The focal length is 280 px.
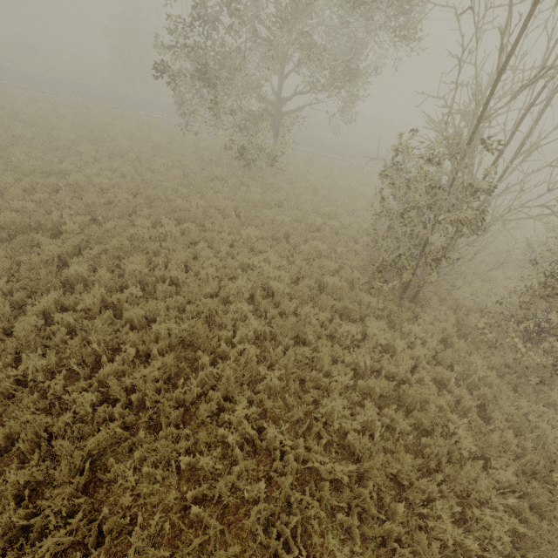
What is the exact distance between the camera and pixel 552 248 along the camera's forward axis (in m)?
5.78

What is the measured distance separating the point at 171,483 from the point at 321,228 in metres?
9.54

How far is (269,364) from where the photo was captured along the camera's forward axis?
229 inches

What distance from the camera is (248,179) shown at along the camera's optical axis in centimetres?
1356

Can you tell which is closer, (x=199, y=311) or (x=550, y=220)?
(x=199, y=311)

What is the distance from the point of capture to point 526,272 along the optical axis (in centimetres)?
620

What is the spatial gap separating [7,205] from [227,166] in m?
8.67

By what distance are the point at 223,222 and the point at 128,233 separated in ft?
10.8

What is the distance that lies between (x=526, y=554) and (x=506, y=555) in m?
0.24

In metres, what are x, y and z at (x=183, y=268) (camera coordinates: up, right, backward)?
(0.29, -2.55, -7.45)

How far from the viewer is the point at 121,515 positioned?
365 cm

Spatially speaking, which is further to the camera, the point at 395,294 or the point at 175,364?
the point at 395,294

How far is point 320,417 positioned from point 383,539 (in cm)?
180

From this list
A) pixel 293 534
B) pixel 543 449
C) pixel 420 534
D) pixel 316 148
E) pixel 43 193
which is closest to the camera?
pixel 420 534

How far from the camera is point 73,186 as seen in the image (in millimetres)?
10531

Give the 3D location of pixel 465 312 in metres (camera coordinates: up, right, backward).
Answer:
(-0.97, 5.37, -8.05)

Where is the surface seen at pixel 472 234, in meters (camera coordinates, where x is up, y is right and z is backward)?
(1.07, 4.67, -6.75)

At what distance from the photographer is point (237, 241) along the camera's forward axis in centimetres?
920

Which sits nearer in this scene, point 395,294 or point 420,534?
point 420,534

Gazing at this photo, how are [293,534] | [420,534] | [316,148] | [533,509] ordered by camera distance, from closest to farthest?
[420,534]
[293,534]
[533,509]
[316,148]

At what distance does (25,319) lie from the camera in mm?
5191

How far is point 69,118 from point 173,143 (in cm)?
670

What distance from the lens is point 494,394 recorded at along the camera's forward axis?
5926 mm
